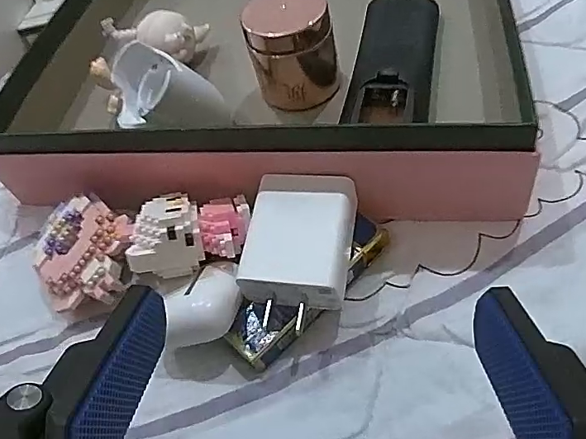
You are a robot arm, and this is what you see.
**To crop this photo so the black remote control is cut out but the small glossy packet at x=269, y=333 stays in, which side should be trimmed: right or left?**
right

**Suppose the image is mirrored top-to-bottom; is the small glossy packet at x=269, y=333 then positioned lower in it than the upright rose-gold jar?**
no

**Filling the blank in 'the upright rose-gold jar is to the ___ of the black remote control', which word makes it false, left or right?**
right

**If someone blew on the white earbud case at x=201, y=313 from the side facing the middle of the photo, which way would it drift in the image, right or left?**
left

